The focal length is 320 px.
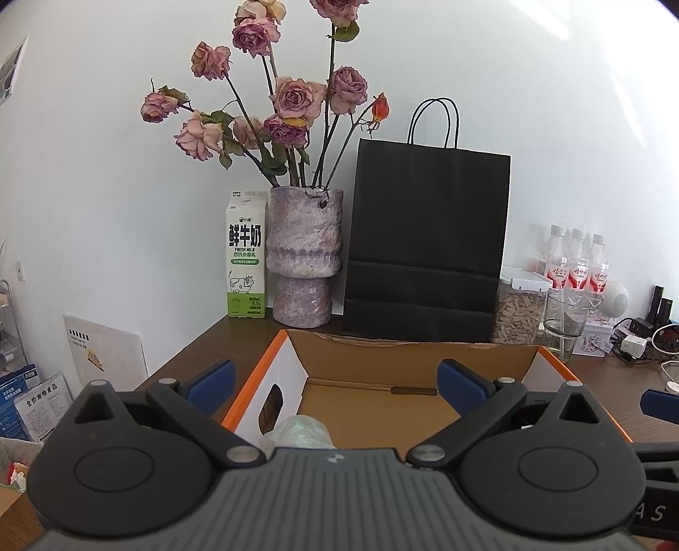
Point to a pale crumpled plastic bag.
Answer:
(299, 432)

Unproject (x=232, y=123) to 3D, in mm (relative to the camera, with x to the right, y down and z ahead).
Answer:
(-189, -289, 500)

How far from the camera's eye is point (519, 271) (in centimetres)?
56.0

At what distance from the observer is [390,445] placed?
286 millimetres

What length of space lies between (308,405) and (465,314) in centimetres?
31.2

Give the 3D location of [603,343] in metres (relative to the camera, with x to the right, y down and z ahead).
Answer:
(0.516, 0.115, 0.444)

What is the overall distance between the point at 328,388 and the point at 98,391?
0.327 meters

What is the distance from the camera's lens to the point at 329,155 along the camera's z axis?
0.570 meters

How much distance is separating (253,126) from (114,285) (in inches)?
24.57

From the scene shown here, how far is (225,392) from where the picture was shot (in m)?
0.122

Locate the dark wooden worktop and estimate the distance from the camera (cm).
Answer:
[238, 335], 51.3 cm

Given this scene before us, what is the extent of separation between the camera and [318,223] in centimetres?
50.8

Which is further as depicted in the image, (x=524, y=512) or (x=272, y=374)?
(x=272, y=374)

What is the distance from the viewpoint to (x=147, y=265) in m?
0.713

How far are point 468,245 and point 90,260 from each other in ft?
3.260

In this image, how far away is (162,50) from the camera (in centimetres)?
56.4

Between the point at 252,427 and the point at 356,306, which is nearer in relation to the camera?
the point at 252,427

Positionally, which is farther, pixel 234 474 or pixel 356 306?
pixel 356 306

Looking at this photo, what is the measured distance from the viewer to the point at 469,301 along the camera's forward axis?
0.501 metres
